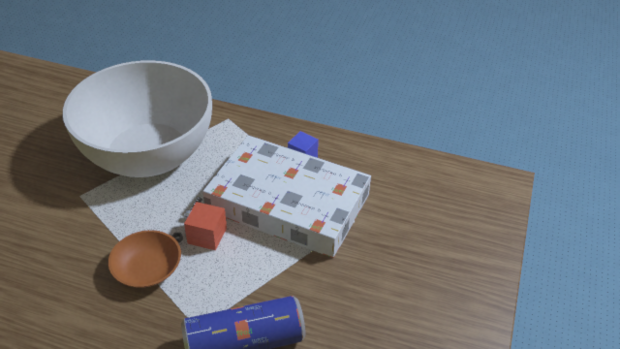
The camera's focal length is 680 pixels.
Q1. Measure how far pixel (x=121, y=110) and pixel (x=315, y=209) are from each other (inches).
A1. 14.4

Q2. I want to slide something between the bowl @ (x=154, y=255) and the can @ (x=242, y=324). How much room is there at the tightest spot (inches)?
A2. 2.8

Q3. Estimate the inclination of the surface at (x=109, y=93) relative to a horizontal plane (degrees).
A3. 70

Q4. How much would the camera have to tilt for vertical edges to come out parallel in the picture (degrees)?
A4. 45

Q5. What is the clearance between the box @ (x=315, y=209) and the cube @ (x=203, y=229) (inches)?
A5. 0.6

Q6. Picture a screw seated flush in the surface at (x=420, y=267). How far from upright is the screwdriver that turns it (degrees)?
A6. 0

